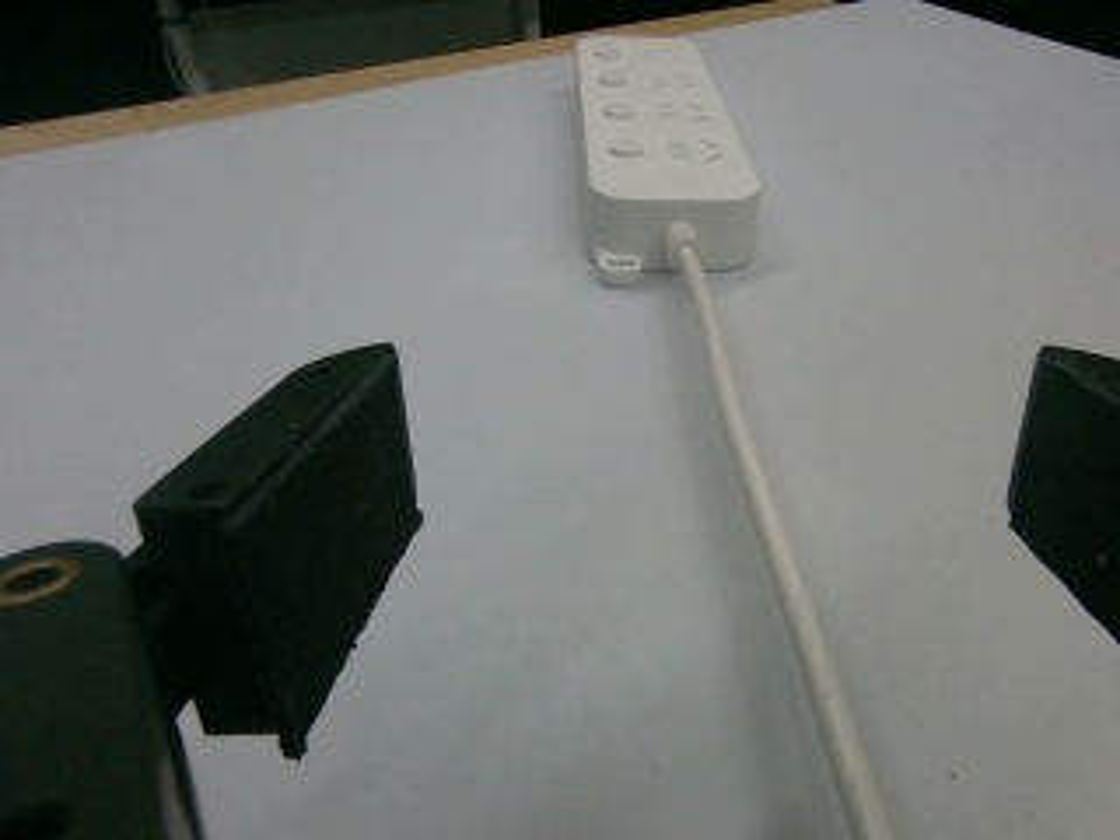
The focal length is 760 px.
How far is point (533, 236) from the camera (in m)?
0.33
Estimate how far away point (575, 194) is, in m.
0.36
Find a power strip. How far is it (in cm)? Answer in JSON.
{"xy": [670, 173], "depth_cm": 30.2}
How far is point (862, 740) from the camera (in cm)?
16.6
